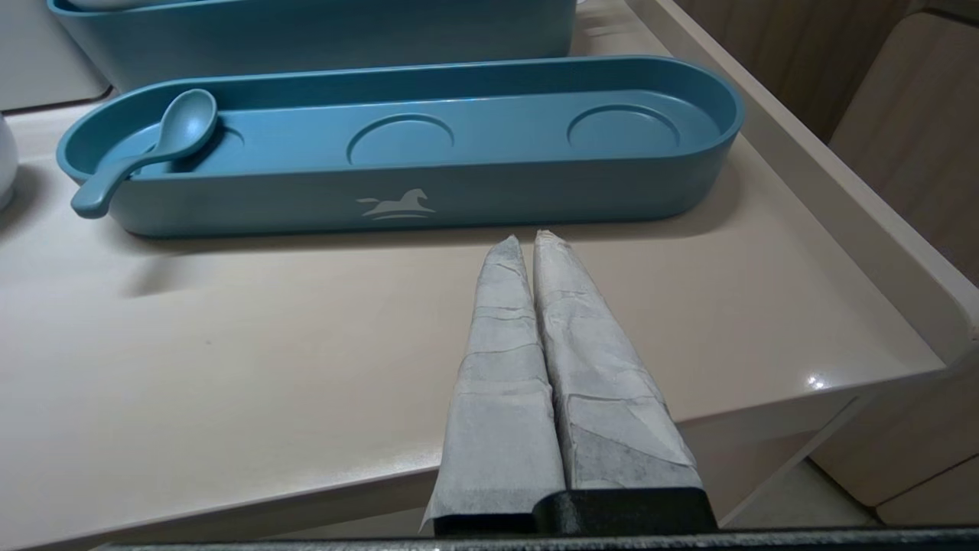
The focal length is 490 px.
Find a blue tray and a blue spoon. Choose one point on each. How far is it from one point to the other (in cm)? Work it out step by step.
Blue tray: pixel (552, 140), depth: about 31.3 cm
Blue spoon: pixel (188, 123), depth: about 33.6 cm
Gap in the image plane: about 24.7 cm
Depth gap = 33.6 - 31.3 = 2.3 cm
Total distance = sqrt(gap in the image plane^2 + depth gap^2) = sqrt(24.7^2 + 2.3^2) = 24.8 cm
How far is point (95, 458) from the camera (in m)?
0.22
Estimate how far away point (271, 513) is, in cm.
21.3
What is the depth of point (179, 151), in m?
0.31
